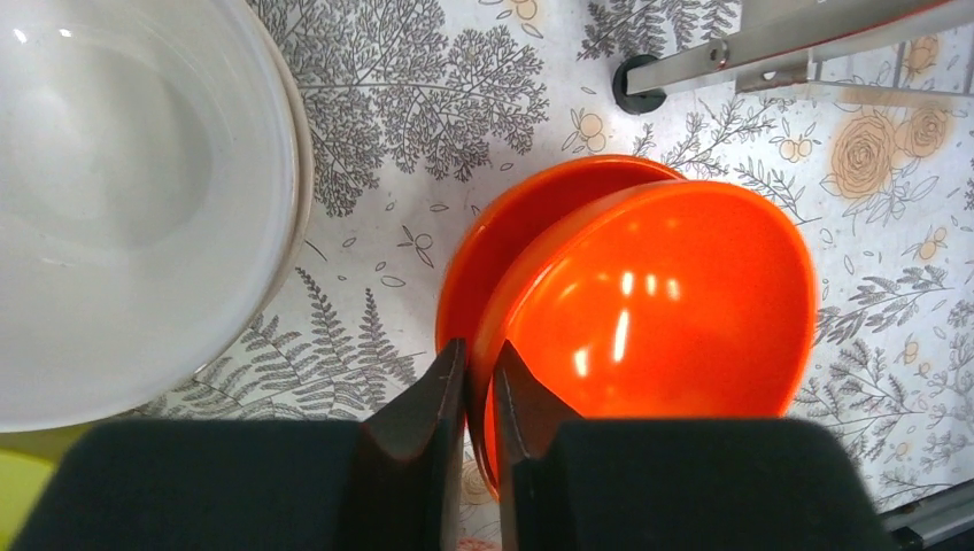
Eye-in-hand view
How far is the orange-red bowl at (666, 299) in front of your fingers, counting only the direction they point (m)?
0.023 metres
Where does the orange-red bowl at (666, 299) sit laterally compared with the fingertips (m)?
Right by 0.063 metres
